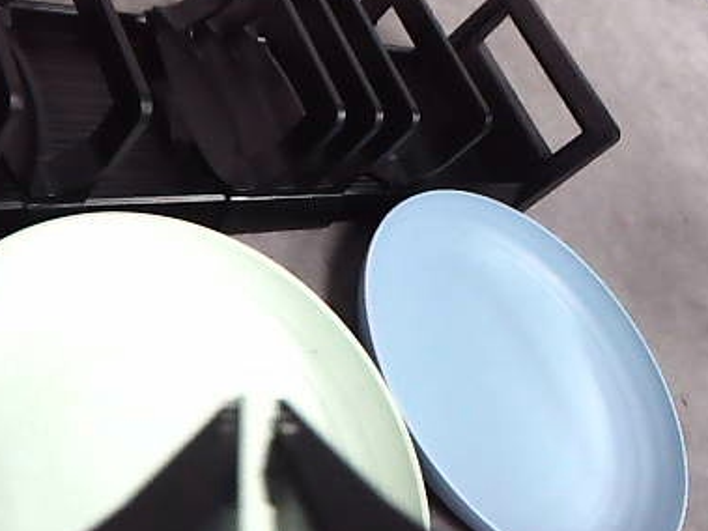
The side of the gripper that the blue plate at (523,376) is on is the right.
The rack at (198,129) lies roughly 27 cm from the fingertips.
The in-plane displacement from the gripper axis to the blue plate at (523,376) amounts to 14 cm to the right and 14 cm down.
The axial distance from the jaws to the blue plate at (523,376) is 28 cm.
